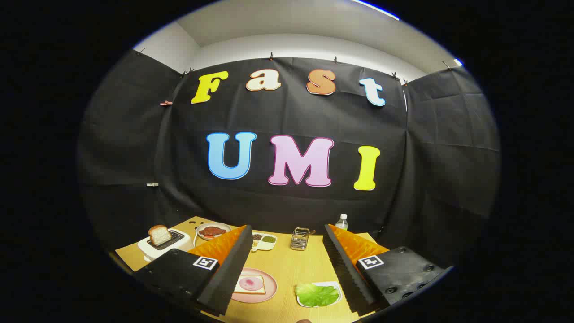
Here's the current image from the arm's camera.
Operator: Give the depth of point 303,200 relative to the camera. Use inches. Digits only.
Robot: 33.0
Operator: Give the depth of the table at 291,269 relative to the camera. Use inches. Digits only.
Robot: 17.8
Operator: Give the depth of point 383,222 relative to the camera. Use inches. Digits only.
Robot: 33.8
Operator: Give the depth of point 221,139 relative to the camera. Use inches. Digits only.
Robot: 32.6
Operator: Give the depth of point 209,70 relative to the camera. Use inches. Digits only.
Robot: 32.1
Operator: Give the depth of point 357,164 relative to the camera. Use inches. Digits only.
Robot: 32.9
